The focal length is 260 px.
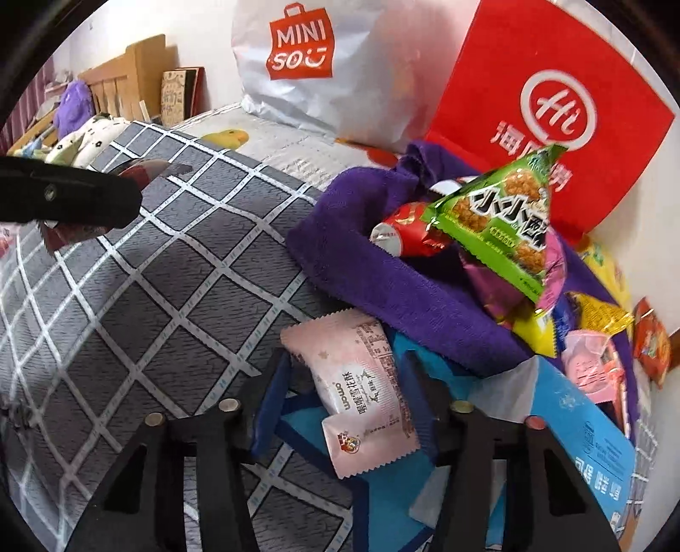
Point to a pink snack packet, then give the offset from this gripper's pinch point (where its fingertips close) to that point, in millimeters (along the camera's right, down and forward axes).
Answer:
(361, 391), offset (6, 9, -19)

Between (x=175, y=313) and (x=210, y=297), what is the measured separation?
0.072 feet

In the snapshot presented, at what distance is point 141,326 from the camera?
0.355 ft

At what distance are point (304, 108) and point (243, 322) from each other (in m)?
0.257

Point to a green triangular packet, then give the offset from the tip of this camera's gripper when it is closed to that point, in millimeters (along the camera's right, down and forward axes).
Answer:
(506, 217), offset (75, -71, -25)

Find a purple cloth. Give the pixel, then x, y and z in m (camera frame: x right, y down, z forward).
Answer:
(383, 272), at (0.017, -0.008, 0.120)

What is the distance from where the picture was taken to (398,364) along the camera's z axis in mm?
119

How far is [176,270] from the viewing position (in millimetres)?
130

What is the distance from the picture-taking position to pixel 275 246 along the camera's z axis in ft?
0.518

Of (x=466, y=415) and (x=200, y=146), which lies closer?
(x=466, y=415)

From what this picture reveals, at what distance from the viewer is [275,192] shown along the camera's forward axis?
177 mm

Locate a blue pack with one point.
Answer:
[595, 446]

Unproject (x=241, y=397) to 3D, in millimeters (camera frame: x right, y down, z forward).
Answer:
(-35, 37, 79)

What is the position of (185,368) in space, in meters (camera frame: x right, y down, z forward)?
(-0.078, 0.039, 0.106)

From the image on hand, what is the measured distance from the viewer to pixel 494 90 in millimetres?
170

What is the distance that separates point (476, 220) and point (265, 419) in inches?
4.78

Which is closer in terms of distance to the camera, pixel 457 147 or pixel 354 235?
pixel 354 235

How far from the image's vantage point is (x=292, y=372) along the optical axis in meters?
0.117

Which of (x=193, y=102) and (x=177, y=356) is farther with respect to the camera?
(x=193, y=102)

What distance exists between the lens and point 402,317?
0.120m

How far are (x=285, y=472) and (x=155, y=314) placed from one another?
104 millimetres
